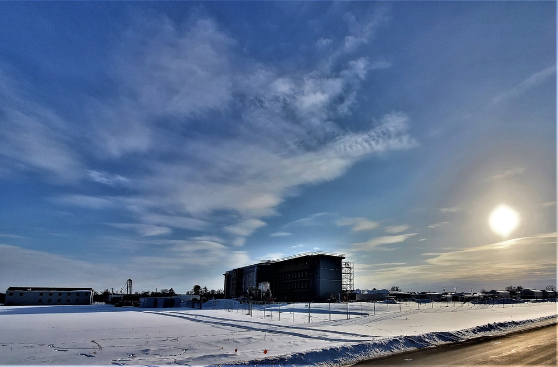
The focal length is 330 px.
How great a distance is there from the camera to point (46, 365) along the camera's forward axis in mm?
14500

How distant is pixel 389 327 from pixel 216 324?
17230 mm

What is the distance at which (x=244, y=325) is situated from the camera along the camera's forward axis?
32.3m

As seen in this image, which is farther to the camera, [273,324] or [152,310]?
[152,310]

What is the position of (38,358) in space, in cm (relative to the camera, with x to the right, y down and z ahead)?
(-1164, 845, 1609)

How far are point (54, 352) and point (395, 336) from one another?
20538 millimetres

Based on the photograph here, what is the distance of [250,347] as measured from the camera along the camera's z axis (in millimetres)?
19203

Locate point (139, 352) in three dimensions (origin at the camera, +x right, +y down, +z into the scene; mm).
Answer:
(-7452, 9020, 17812)

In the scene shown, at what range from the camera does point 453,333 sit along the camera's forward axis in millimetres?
24250

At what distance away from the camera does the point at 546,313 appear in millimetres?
48938

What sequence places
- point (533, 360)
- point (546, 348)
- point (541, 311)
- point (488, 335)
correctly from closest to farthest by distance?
point (533, 360), point (546, 348), point (488, 335), point (541, 311)

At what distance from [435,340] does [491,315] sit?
29.5m

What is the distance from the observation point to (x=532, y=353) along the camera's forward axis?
17812mm

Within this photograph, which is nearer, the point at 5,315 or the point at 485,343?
the point at 485,343

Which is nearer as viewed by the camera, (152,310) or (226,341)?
(226,341)

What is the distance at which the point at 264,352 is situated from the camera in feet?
56.1

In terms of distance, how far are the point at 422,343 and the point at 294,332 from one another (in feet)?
30.4

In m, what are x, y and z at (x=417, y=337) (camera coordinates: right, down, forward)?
(9.14, 10.19, 22.02)

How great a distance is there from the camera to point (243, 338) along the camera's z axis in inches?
886

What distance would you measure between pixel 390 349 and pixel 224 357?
965 centimetres

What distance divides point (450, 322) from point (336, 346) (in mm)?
23142

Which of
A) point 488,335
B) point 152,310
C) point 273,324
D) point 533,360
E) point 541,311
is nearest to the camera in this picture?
point 533,360

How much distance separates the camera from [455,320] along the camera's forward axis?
120 feet
